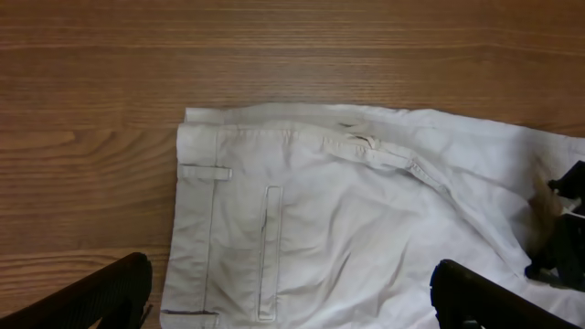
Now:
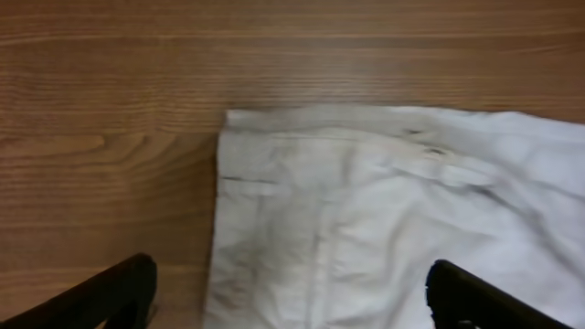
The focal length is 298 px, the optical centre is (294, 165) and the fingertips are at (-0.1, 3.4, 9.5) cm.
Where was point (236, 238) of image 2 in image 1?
[194, 218]
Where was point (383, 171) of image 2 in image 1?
[321, 158]
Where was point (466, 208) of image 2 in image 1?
[393, 189]
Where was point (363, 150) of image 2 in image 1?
[301, 138]
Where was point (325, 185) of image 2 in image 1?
[271, 170]
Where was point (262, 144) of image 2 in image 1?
[214, 134]
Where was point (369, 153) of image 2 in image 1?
[307, 141]
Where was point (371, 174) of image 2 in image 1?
[310, 160]
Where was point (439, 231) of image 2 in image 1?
[371, 210]
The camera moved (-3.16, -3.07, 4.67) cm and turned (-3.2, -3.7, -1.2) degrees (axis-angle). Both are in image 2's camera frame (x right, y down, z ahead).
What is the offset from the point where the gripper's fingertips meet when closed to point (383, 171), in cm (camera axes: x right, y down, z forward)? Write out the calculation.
Match in image 1: (321, 158)
Lens distortion: small
Without the rotation = (321, 158) rotated by (3.2, 3.7, 1.2) degrees = (341, 142)
Shift in x = 341 - 383 = -42 px
Pixels from centre = 341 - 294 = 47 px
Depth = (focal length * move right - pixels from centre * move ahead) / shift = (298 * (-3.16) - 47 * 4.67) / (-42) = (-941.68 - 219.49) / (-42) = -1161.17 / (-42) = 27.6 cm
Right of the camera = (x - centre x) * depth / focal length = (383 - 294) * 27.6 / 298 = 8.2 cm
Down from the camera = (y - centre y) * depth / focal length = (171 - 165) * 27.6 / 298 = 0.6 cm
From the fingertips = (right, down, depth) - fingertips = (8.2, 0.6, 27.6) - (-0.1, 3.4, 9.5) = (8.3, -2.8, 18.1) cm
Between the fingers? no
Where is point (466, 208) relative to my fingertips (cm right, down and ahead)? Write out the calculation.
Match in image 1: (393, 189)
Lens distortion: small
Without the rotation = (393, 189) rotated by (3.2, 3.7, 1.2) degrees = (414, 175)
Shift in x = 414 - 466 = -52 px
Pixels from centre = 414 - 294 = 120 px
Depth = (focal length * move right - pixels from centre * move ahead) / shift = (298 * (-3.16) - 120 * 4.67) / (-52) = (-941.68 - 560.4) / (-52) = -1502.08 / (-52) = 28.9 cm
Right of the camera ≈ 16.9 cm
Down from the camera ≈ 4.2 cm
From the fingertips = (right, down, depth) - fingertips = (16.9, 4.2, 28.9) - (-0.1, 3.4, 9.5) = (17.0, 0.8, 19.4) cm
Between the fingers? no
